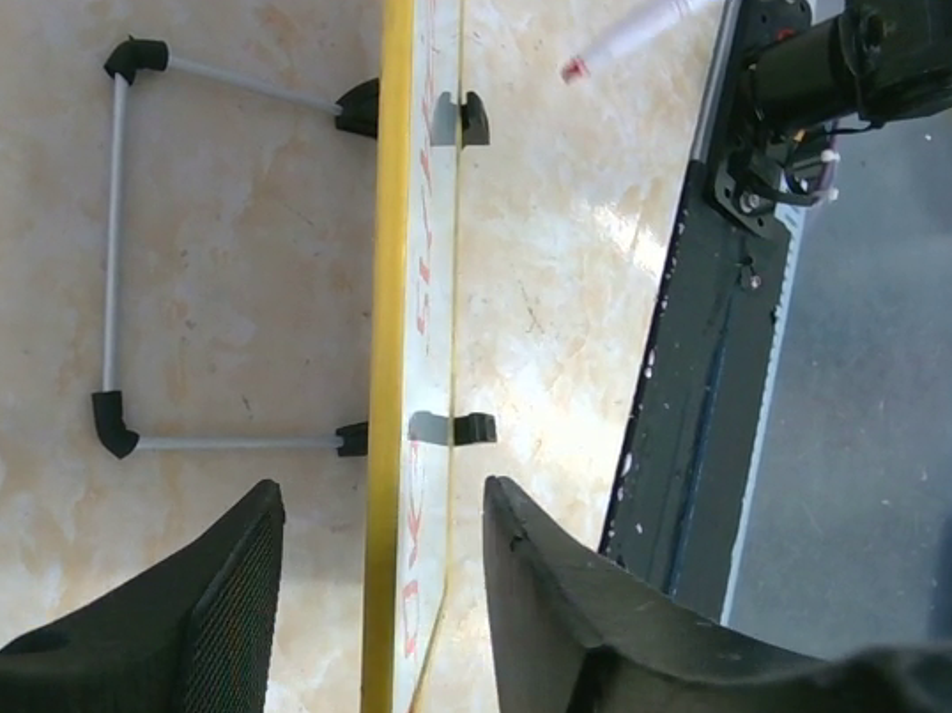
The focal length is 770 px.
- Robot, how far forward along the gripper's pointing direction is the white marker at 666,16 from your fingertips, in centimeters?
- 12.0cm
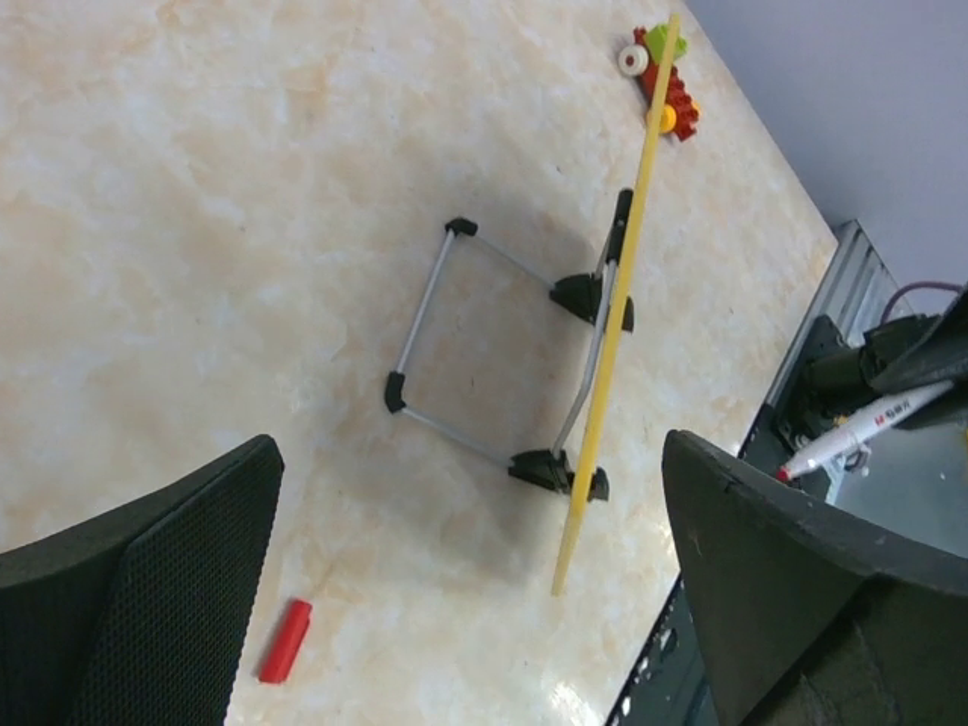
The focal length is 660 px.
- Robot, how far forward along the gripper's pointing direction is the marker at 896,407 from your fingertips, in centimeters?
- 6.7cm
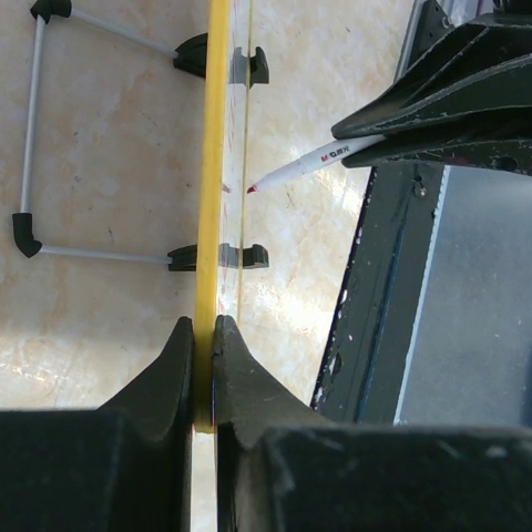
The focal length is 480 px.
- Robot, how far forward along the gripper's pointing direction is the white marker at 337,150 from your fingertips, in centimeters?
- 12.5cm
